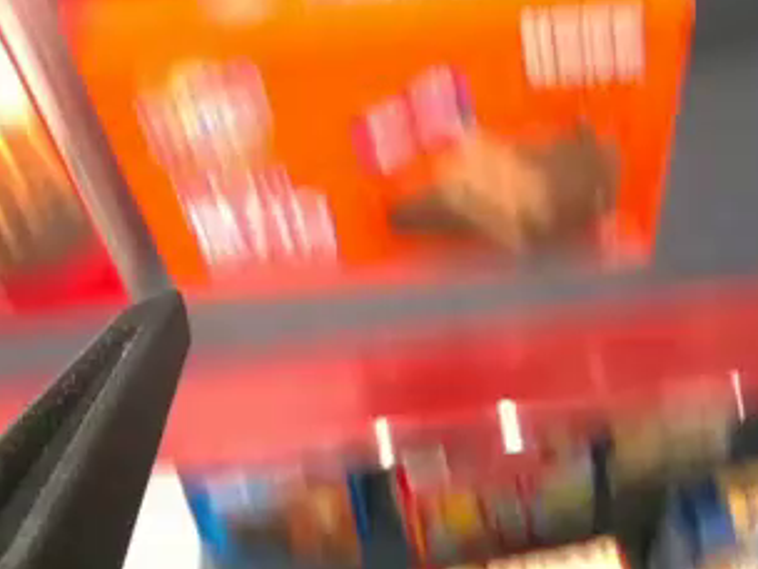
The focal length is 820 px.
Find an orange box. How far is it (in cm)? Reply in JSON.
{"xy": [390, 93], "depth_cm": 21.5}
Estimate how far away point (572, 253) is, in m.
0.256
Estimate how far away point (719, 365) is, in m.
0.244
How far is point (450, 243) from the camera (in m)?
0.252
